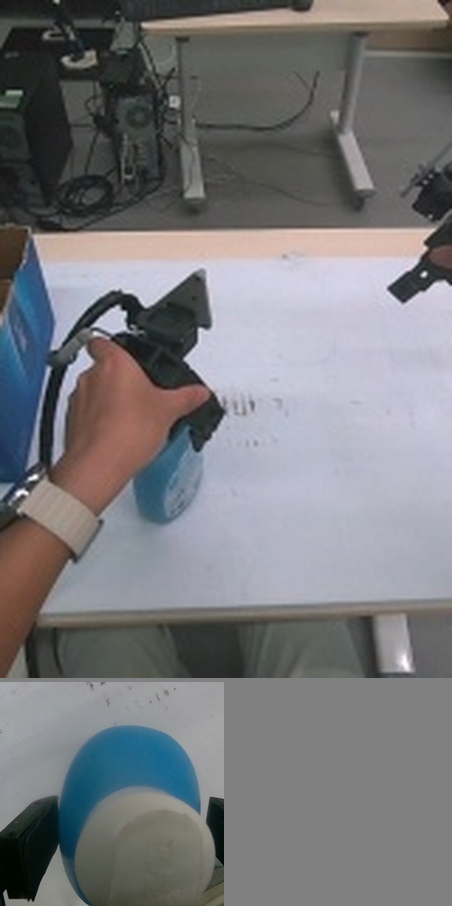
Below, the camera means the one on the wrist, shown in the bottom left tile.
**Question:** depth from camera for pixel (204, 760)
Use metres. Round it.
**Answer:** 0.23 metres

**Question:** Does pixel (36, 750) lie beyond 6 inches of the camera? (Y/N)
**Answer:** Y

